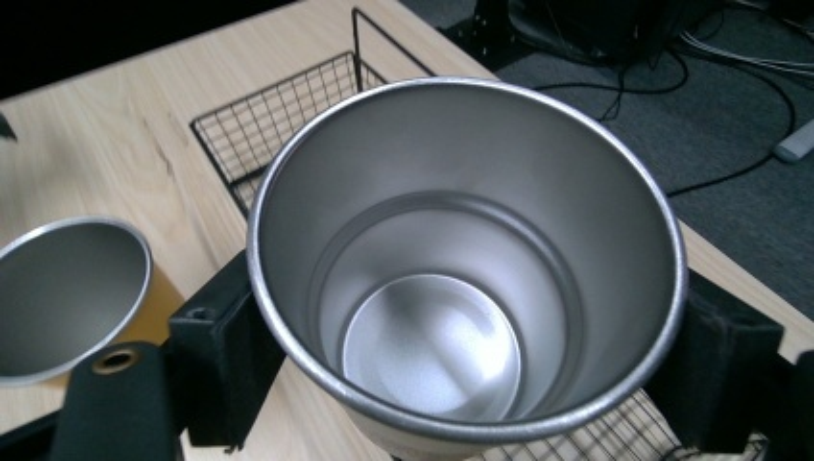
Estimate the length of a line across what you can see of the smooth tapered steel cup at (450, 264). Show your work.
Physical size ≈ 7.2 cm
Endpoints: (264, 312), (669, 209)
Apparent size = √((669 − 264)² + (312 − 209)²) = 418 px
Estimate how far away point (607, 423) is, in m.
0.266
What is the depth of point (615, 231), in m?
0.088
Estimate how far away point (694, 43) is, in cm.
159.9
